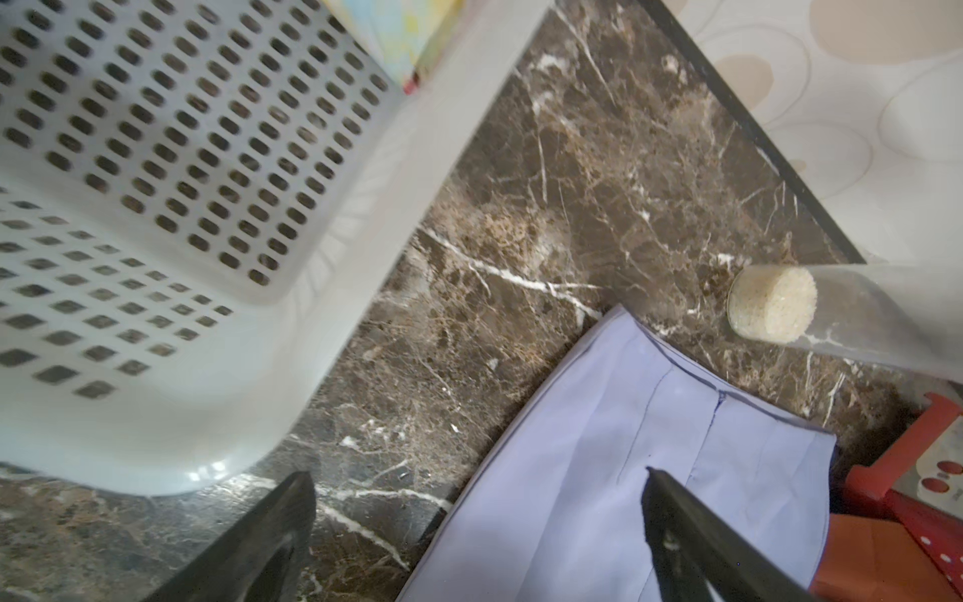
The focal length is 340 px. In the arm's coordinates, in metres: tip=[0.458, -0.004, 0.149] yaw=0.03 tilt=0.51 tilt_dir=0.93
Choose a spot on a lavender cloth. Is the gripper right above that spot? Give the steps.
Lavender cloth: at (539, 536)
Spot straight below the gripper: (410, 365)
Gap right in the picture ≈ 0.100 m
Gap up in the picture ≈ -0.138 m
Picture right, in the arm's axes = (cos(yaw), sin(yaw)) = (cos(0.03), sin(0.03)) = (1.000, 0.030)
Picture up, in the arm's axes = (-sin(yaw), cos(yaw)) = (-0.030, 1.000)
Move = gap right * picture right + gap up * picture up = 0.100 * (1.000, 0.030) + (-0.138) * (-0.030, 1.000) = (0.104, -0.135) m
Goal = tip + move = (0.458, -0.004) + (0.104, -0.135) = (0.562, -0.139) m
Distance to move = sqrt(0.104^2 + (-0.135)^2) = 0.170 m
Lined up (within 0.02 m)? 0.170 >= 0.02, so no
